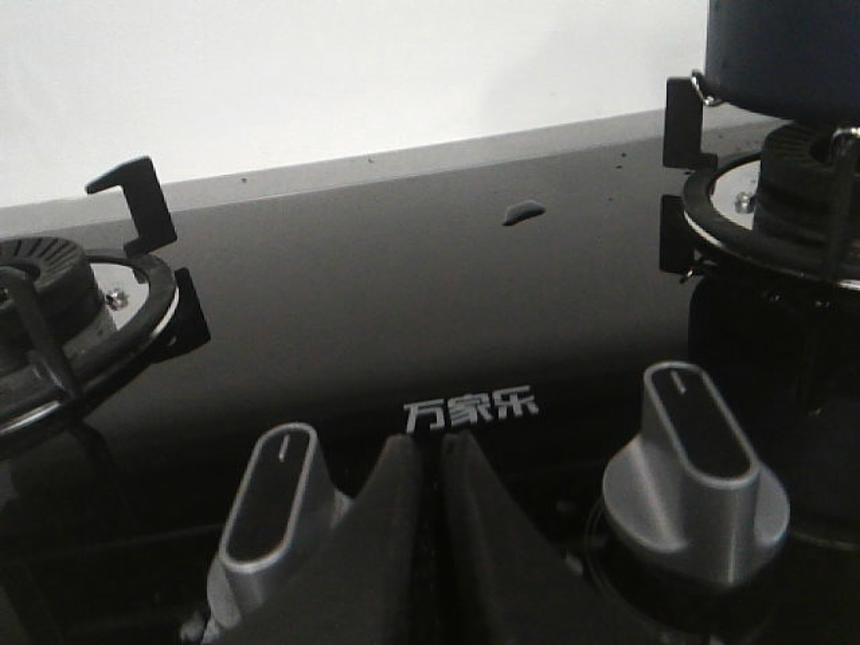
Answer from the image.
How broad is the silver stove knob located at 694,503?
3.7 centimetres.
